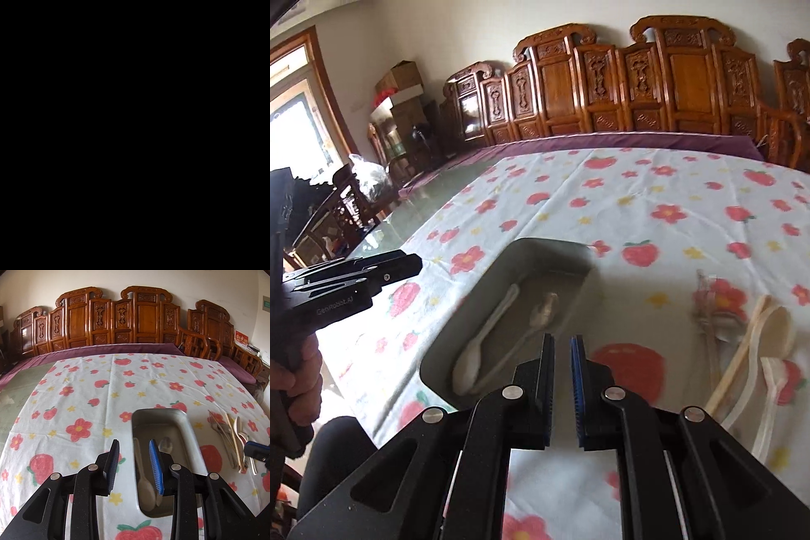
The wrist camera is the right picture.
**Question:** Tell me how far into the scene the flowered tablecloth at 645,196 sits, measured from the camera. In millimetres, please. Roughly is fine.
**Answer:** 411

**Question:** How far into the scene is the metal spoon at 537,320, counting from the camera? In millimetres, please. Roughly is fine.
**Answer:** 283

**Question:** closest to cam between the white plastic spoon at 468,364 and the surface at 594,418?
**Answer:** surface at 594,418

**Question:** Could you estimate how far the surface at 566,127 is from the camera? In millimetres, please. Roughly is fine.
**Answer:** 1267

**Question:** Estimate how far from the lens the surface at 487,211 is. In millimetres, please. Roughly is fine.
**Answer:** 541

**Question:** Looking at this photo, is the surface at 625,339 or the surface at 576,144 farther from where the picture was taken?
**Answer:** surface at 576,144

